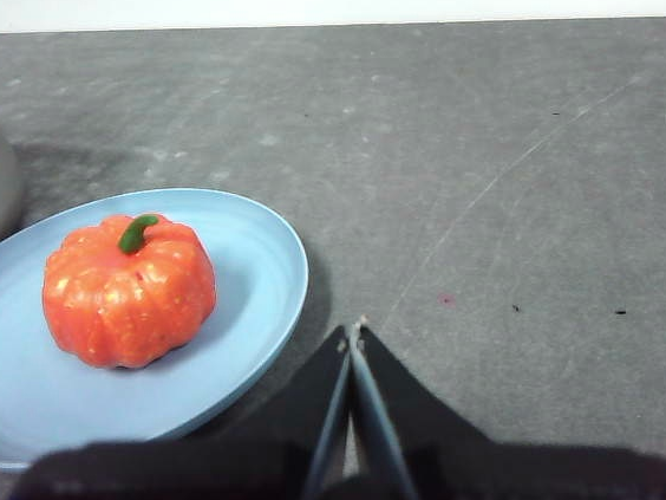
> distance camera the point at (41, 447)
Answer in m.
0.241m
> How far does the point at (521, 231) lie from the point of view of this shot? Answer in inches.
13.3in
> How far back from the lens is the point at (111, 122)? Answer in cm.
52.1cm
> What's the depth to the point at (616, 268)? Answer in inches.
11.9in
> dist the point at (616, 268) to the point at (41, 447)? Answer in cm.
30.6cm
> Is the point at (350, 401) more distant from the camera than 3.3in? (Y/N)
Y
